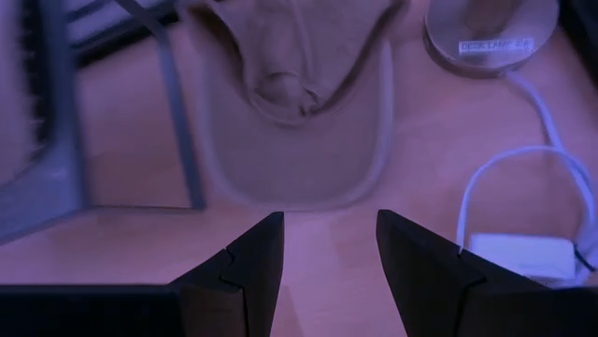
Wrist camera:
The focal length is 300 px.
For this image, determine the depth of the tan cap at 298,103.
11.2 inches
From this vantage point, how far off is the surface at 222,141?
11.1 inches
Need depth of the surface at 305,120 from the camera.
11.1 inches
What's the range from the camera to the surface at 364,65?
9.8 inches
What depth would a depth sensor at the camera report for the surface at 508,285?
2.2 inches
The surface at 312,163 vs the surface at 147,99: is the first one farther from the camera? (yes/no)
no
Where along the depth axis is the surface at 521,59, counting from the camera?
9.5 inches
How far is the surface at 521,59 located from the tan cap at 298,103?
7.4 inches
